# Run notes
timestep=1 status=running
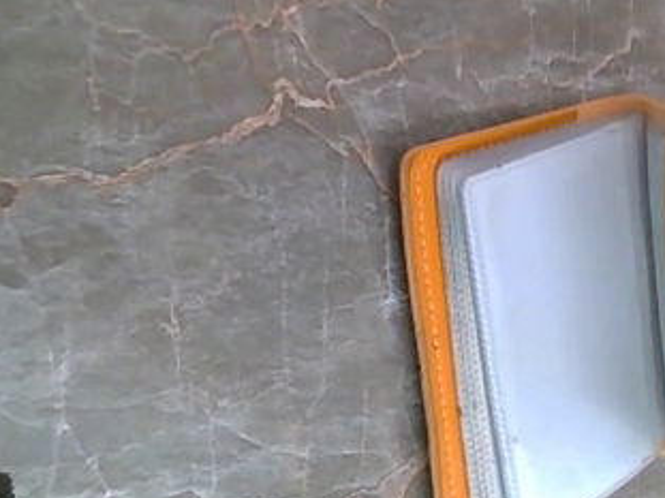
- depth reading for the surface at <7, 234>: 14.7 centimetres
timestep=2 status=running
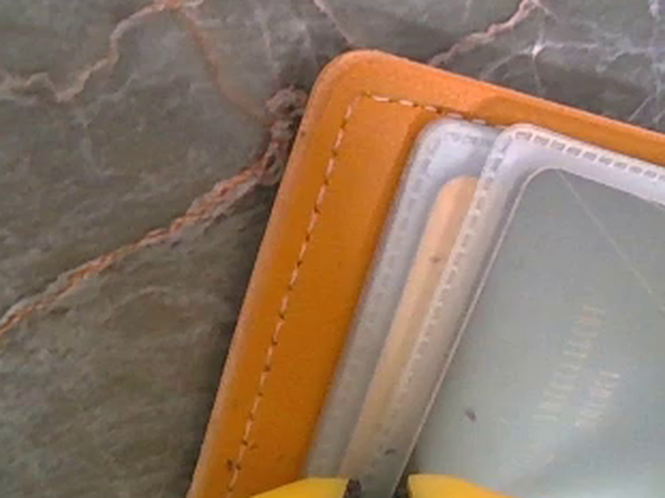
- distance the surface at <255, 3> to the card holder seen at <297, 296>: 2.9 centimetres
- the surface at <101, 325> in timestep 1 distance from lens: 15.8 centimetres
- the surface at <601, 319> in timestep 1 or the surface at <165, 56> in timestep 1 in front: the surface at <165, 56> in timestep 1
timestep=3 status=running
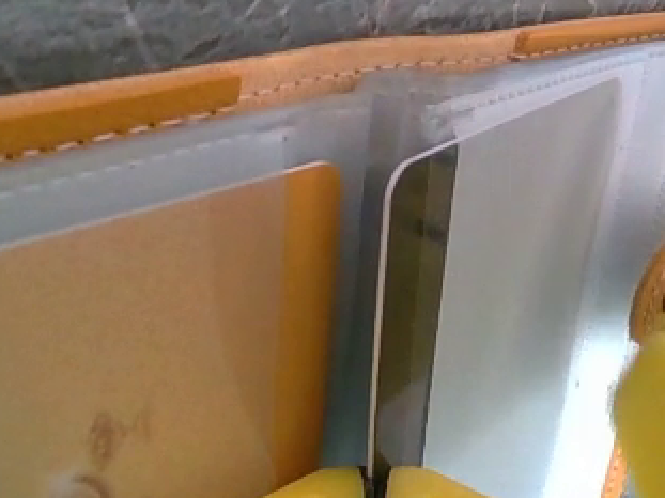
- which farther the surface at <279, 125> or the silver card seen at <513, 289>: the silver card seen at <513, 289>
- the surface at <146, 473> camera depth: 7.8 centimetres
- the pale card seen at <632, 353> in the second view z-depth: 10.5 centimetres
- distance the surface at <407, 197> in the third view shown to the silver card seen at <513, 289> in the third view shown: 3.0 centimetres
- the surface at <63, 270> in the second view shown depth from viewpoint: 8.1 centimetres
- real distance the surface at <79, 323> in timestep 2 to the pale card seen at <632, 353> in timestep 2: 6.6 centimetres
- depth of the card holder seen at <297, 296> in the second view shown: 8.7 centimetres
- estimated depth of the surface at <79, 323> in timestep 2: 8.3 centimetres
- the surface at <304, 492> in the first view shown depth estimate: 18.7 centimetres
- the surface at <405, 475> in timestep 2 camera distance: 9.8 centimetres
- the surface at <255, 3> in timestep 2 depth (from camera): 7.8 centimetres
